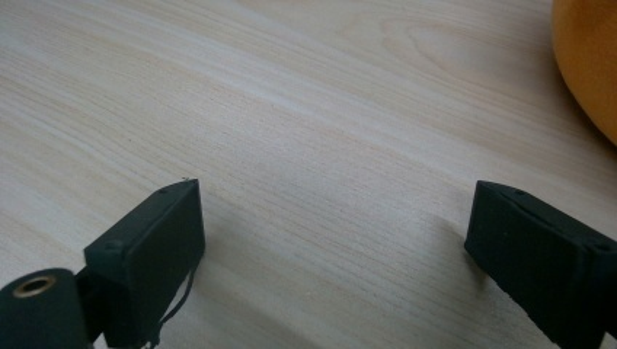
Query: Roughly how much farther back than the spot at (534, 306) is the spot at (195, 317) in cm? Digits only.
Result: 2.5
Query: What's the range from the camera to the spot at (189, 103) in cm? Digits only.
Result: 13.1
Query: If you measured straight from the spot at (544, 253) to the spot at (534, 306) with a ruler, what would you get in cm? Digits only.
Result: 1.3
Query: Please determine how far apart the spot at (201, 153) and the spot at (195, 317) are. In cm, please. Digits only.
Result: 5.8
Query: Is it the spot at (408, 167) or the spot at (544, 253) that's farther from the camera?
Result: spot at (408, 167)
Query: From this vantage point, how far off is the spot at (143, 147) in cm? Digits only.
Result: 12.1
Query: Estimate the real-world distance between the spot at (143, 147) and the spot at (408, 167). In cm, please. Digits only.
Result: 10.1
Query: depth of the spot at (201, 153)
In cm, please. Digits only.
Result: 12.0
